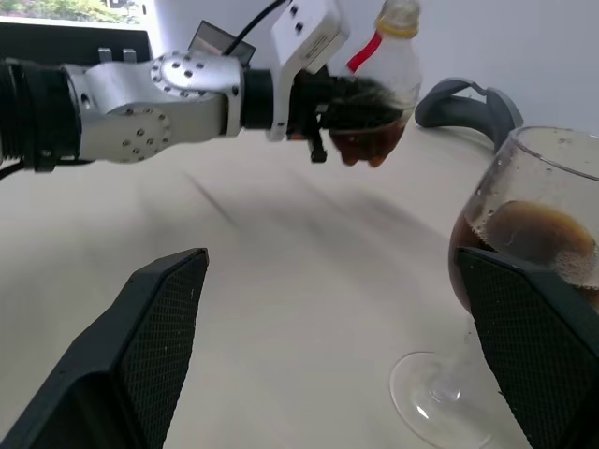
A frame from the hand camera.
> does the surface at [372, 156] sit further than 30 inches away from the lens
(Y/N)
N
> how far away is the surface at [252, 108] from the camera in this shot
Round it. Answer in a sentence.
The camera is 12 inches from the surface at [252, 108].
> How far is the surface at [518, 380] away from the surface at [372, 156]? Round it. Tell me briefly.
12 inches or so.
> Distance of the surface at [304, 21] from camera < 20 inches? (Y/N)
Y
> What is the direct line distance between the surface at [257, 223] and the surface at [304, 21]? Round it. Tell me briefly.
roughly 7 inches
> The surface at [109, 335] to the surface at [252, 108], how far? Round it. Tell me briefly.
Just about 10 inches.
